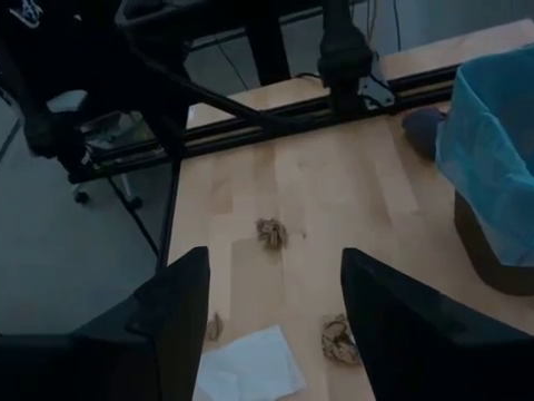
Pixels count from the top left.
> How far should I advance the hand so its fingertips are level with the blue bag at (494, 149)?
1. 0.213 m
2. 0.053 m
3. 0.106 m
1
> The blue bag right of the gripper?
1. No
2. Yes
2
